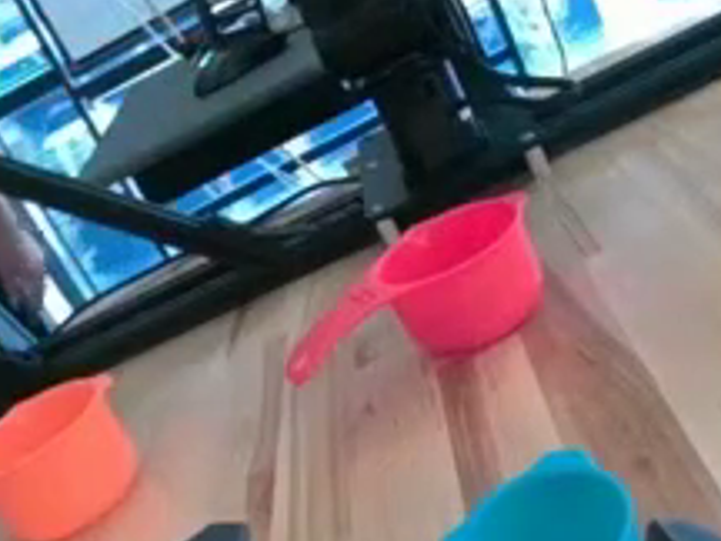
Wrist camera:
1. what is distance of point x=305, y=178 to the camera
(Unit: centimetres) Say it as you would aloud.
eighty-eight centimetres
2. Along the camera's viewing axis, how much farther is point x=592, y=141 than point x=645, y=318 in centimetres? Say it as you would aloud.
twenty-four centimetres
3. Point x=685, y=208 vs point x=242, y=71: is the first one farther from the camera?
no
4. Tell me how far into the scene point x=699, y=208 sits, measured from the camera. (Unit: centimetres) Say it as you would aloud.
fifty-six centimetres
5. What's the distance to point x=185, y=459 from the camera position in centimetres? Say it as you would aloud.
fifty-eight centimetres
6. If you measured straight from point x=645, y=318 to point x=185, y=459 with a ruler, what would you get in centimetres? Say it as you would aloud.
twenty-five centimetres
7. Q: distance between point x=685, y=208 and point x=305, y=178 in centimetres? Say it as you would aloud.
thirty-eight centimetres
